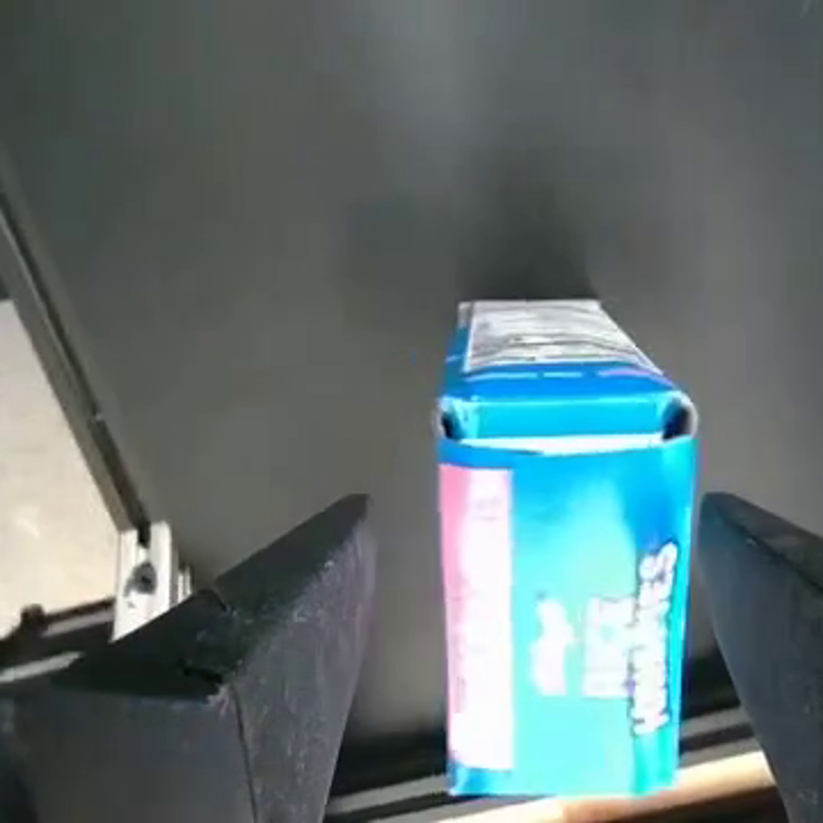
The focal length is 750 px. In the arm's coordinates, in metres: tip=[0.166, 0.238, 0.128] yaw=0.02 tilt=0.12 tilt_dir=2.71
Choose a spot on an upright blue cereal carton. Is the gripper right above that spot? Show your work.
Upright blue cereal carton: pixel (568, 570)
Spot straight below the gripper: (559, 524)
Offset right in the picture ≈ 0.001 m
Offset up in the picture ≈ -0.007 m
Picture right, in the arm's axes = (cos(yaw), sin(yaw)) = (cos(0.02), sin(0.02)) = (1.000, 0.020)
Picture up, in the arm's axes = (-sin(yaw), cos(yaw)) = (-0.020, 1.000)
Move = offset right × picture right + offset up × picture up = 0.001 × (1.000, 0.020) + (-0.007) × (-0.020, 1.000) = (0.001, -0.007) m
Goal = tip + move = (0.166, 0.238) + (0.001, -0.007) = (0.167, 0.231) m
Distance to move = √(0.001² + (-0.007)²) = 0.007 m
Lined up (within 0.02 m)? 0.007 < 0.02, so yes
